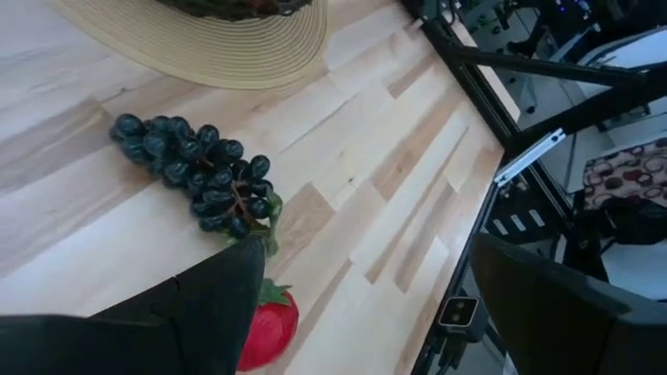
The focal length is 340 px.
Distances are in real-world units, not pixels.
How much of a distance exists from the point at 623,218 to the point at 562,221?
108mm

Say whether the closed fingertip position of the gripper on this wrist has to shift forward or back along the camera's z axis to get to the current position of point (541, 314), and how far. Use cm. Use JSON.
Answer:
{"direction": "back", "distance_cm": 3.6}

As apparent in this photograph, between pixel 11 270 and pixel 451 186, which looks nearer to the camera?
pixel 11 270

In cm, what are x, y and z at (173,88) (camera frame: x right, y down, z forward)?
(-15.4, -9.8, 31.7)

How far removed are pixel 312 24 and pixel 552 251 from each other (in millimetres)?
3110

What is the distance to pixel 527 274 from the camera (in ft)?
0.256

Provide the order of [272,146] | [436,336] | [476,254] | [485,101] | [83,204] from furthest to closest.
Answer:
[485,101]
[436,336]
[272,146]
[83,204]
[476,254]

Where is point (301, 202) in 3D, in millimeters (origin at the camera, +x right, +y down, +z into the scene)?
(-38, 12, 364)

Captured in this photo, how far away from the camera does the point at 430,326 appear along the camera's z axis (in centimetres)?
42.2

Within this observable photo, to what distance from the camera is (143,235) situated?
0.265 meters

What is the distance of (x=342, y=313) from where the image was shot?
0.351 m

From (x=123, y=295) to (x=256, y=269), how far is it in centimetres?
20.5

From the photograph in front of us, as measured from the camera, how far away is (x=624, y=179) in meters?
2.492

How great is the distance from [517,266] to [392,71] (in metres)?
0.515

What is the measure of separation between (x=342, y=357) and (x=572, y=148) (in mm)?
4167

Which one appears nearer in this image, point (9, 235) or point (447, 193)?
point (9, 235)

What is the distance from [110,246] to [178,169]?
76 millimetres

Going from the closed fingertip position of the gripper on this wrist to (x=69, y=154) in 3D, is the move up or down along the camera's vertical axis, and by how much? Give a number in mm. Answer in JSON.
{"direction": "up", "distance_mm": 47}

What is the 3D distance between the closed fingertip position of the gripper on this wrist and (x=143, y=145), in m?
0.216

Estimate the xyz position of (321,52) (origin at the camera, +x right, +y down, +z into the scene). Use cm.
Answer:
(-2.1, -18.9, 45.7)

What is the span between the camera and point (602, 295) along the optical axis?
0.064 metres

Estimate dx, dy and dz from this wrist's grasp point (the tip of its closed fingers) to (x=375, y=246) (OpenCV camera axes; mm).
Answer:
(37, 47, 298)

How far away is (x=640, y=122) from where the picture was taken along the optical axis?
4.256m

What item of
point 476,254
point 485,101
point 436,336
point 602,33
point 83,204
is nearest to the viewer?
point 476,254

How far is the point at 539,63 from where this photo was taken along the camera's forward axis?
0.600m

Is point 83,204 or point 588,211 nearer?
point 83,204

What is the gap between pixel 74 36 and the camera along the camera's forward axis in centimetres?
27.9
